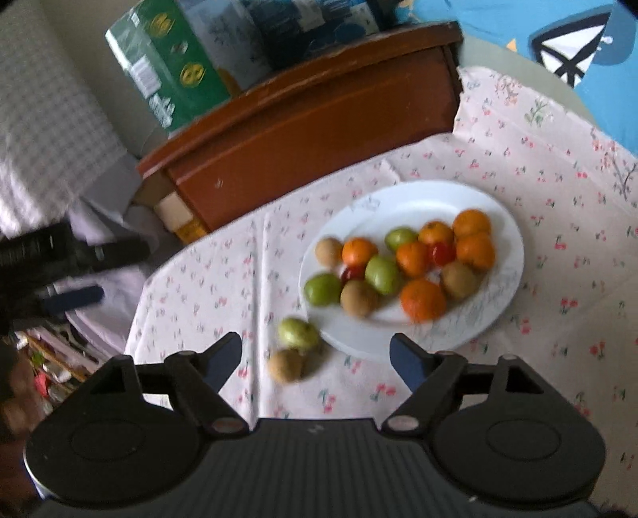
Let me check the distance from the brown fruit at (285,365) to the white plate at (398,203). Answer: 20 centimeters
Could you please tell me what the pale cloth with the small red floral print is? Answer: A tablecloth
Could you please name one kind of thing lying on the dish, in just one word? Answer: Fruit
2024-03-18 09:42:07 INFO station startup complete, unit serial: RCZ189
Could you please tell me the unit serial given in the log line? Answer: The unit serial is RCZ189.
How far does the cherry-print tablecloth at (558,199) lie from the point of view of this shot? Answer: 22 centimeters
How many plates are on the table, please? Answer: There is one plate on the table.
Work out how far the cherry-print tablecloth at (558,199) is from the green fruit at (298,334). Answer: 28 centimeters
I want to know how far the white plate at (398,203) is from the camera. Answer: 31 centimeters
